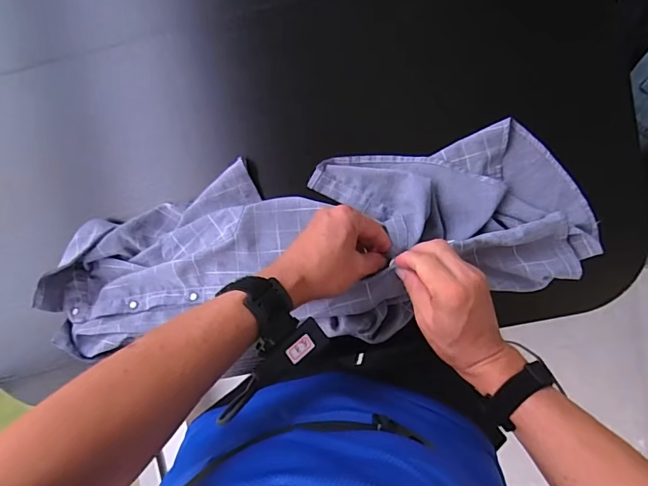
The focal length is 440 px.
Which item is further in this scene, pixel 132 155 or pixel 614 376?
pixel 614 376

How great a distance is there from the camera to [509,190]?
535 millimetres

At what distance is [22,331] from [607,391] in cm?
149.5

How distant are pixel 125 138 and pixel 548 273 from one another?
3.123ft

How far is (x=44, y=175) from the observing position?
85.3 centimetres

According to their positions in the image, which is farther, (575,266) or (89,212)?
(89,212)

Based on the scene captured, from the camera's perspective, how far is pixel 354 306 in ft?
1.725

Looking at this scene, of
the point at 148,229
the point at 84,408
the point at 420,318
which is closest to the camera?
the point at 84,408

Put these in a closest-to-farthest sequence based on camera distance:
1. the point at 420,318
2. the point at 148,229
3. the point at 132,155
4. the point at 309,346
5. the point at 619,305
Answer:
the point at 309,346 → the point at 420,318 → the point at 148,229 → the point at 132,155 → the point at 619,305

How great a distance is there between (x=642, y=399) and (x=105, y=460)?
1464 mm

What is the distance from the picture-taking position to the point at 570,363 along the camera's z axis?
1354mm

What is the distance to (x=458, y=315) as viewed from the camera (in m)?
0.403

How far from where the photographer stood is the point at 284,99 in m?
1.209

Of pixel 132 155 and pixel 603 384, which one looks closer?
pixel 132 155

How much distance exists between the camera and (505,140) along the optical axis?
1.734 feet

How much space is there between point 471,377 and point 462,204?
0.204 metres

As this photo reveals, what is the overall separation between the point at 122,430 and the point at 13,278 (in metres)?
0.656

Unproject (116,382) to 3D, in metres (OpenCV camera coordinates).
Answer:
(-0.133, 0.089, 0.283)

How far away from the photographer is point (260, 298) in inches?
14.23

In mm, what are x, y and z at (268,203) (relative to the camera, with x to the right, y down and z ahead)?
(-68, -48, 537)

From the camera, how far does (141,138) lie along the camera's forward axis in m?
1.085

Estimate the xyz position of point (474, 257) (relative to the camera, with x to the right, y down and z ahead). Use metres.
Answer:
(0.173, 0.017, 0.507)

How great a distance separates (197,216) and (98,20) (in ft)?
2.198
